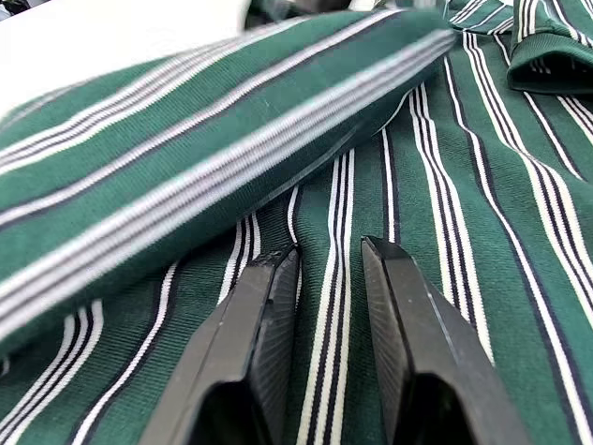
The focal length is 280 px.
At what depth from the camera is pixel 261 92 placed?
0.349 feet

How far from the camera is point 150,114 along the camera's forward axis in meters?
0.096

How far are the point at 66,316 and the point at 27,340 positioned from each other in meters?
0.011

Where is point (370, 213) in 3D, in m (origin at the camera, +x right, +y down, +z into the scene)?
(0.029, -0.004, 0.110)

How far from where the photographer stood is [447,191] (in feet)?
0.361

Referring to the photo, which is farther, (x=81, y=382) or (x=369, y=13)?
(x=369, y=13)

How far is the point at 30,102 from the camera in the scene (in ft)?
0.367

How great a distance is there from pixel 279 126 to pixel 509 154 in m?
0.095

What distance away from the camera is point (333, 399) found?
0.073 meters

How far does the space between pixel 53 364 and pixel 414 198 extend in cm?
13.5

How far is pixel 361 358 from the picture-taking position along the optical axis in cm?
7.9

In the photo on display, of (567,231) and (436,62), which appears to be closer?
(567,231)

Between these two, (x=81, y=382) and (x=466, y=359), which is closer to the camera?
(x=466, y=359)

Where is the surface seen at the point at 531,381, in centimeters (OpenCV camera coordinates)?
(5.9, 4.0, 6.6)

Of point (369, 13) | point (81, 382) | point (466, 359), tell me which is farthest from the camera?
point (369, 13)

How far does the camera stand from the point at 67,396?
81 mm

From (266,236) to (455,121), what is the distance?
0.111 m

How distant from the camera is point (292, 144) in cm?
10.8

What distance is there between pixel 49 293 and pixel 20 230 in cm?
1.9

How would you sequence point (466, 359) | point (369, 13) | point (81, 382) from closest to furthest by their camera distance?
point (466, 359) → point (81, 382) → point (369, 13)

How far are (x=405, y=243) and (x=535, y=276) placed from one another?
0.039m

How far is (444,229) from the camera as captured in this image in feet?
0.323

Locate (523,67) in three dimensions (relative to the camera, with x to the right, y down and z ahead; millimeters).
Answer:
(123, -84, 154)
